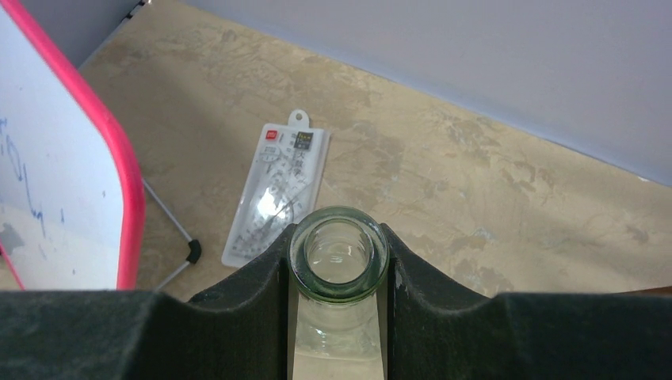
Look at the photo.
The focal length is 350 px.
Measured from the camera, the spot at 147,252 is 36.7cm away.
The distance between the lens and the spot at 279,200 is 38.1cm.
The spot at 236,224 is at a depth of 37.3cm.
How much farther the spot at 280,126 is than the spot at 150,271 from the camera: 5.5cm.
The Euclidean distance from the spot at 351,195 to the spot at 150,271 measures 22.7cm.
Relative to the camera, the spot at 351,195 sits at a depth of 38.4cm.
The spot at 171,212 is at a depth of 38.2cm.
